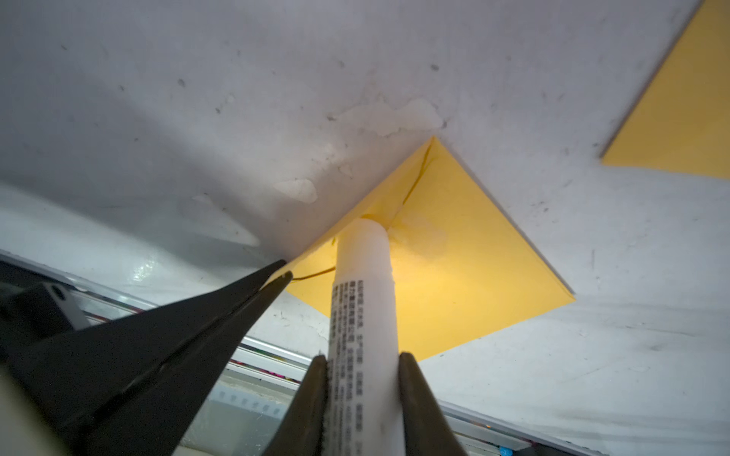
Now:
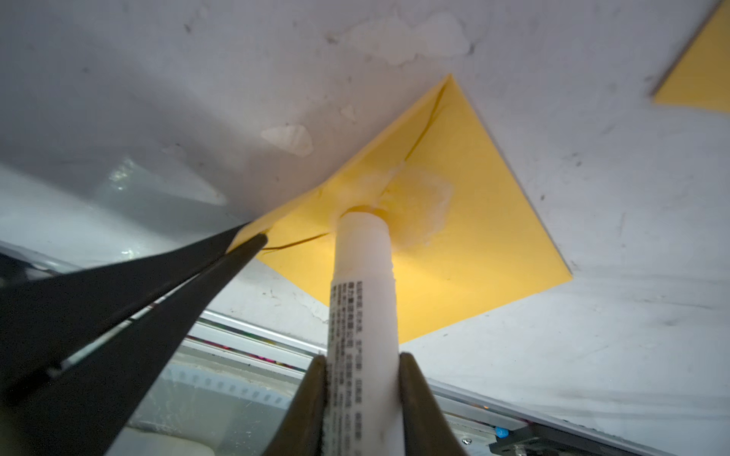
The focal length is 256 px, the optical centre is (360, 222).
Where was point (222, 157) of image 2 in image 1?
[242, 203]
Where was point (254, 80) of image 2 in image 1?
[269, 146]
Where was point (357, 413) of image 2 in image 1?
moved
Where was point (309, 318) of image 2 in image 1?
[315, 337]
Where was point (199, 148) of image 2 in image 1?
[223, 196]
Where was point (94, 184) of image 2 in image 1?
[134, 223]
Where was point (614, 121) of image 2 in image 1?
[572, 177]
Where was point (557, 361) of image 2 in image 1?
[552, 382]
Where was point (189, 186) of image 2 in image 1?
[213, 225]
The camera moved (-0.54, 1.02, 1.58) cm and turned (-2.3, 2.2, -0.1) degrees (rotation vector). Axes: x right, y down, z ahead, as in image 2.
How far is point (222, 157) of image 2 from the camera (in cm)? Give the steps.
Same point in image 1: (242, 203)
Lens distortion: small
Corrected for the turn = (242, 203) rotated by (2.3, -2.2, 0.1) degrees = (229, 192)
Parallax in y = 192 - 157 = 35 px
Pixels from centre = 192 - 222 = -30 px
Depth = (focal length * move down - pixels from centre * move ahead) / parallax = (256 * 1.02 - (-30) * 1.58) / 35 = (261.12 - (-47.4)) / 35 = 308.52 / 35 = 8.8 cm
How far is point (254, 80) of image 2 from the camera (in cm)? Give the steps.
Same point in image 1: (269, 146)
Lens distortion: small, but non-square pixels can throw off triangulation
Depth by eye ~ 8.0 cm
